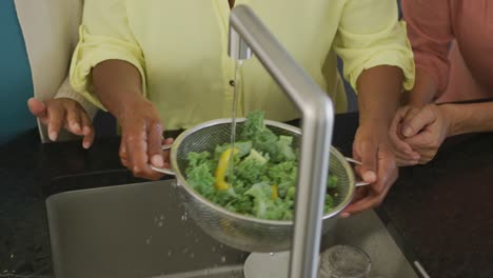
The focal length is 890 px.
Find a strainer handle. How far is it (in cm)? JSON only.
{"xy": [164, 170], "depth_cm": 126.2}
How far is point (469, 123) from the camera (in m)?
1.678
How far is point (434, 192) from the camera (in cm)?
153.9
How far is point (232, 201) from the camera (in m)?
1.246
